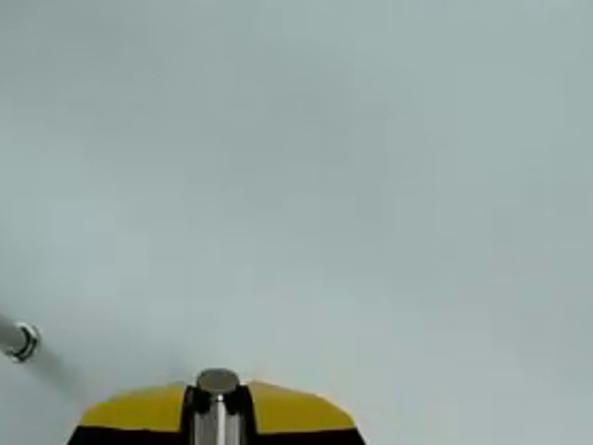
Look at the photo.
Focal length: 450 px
3D distance between the spot at pixel (11, 354) and the spot at pixel (517, 296):
21.7 cm
more distant: the spot at pixel (517, 296) or the spot at pixel (11, 354):
the spot at pixel (517, 296)
Euclidean distance the spot at pixel (50, 24) to the spot at pixel (461, 388):
28.6 cm
